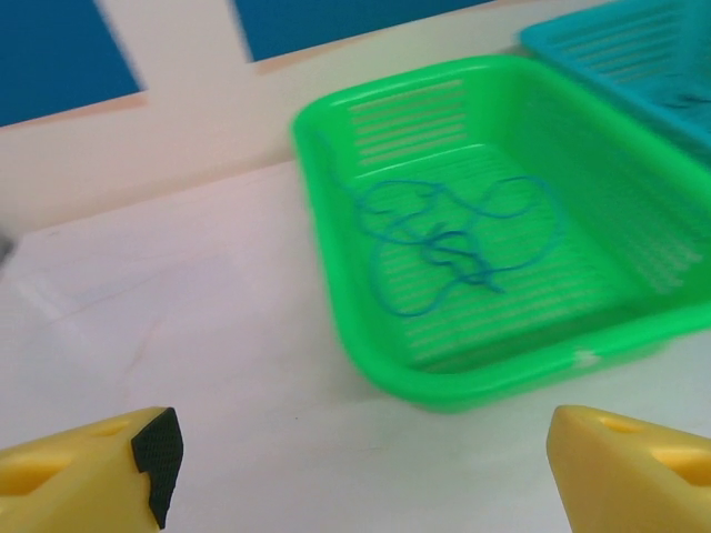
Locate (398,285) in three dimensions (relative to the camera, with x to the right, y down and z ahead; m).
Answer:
(0.037, 0.018, 0.384)

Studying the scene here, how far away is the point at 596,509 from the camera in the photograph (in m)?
0.077

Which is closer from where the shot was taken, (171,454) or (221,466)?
(171,454)

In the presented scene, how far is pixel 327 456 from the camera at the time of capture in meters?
0.295

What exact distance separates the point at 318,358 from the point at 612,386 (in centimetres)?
21.3

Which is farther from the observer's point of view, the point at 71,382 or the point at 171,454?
the point at 71,382

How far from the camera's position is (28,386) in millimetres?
381

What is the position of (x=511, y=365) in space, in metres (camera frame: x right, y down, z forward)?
(0.076, 0.049, 0.214)

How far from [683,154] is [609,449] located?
0.312 metres

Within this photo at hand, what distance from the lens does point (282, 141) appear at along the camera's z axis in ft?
1.857

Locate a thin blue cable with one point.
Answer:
(456, 244)

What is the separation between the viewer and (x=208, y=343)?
381 mm

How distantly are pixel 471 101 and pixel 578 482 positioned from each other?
1.540 feet

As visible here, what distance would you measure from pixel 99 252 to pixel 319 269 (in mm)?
276

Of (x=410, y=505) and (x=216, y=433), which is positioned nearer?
(x=410, y=505)

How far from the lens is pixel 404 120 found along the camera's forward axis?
1.598ft

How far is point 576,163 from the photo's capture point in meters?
0.386

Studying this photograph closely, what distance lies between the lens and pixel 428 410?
0.306 m
